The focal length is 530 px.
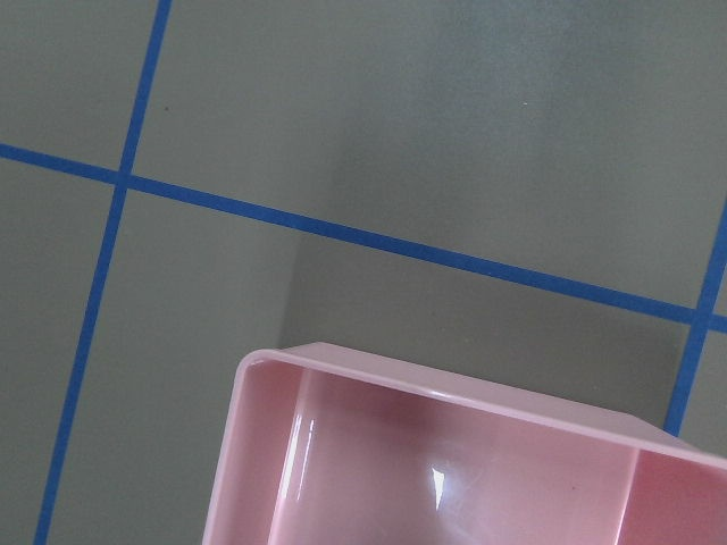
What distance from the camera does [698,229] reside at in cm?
32.9

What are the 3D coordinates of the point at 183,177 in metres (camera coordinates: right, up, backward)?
(-0.130, 0.067, -0.378)

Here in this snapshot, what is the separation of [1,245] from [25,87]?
0.398 ft

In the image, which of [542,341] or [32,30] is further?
[32,30]

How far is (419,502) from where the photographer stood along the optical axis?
1.157 ft

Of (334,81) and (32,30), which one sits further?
(32,30)

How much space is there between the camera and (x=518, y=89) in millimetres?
344

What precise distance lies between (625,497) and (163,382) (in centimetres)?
32.2

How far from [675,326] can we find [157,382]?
1.160 ft

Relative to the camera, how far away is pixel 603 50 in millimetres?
336

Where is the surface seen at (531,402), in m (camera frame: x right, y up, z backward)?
(0.092, -0.073, -0.291)

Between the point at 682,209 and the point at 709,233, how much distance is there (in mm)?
22

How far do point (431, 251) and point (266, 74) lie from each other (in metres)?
0.169

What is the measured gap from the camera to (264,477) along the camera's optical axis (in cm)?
32.5

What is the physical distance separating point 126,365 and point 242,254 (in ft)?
0.394

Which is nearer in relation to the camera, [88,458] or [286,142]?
[286,142]

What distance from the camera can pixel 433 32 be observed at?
351 mm

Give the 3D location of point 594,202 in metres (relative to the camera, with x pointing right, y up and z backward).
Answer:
(0.148, 0.044, -0.338)

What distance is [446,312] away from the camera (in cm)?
35.2

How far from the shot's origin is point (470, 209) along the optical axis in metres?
0.349

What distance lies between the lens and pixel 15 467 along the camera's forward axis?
399 millimetres
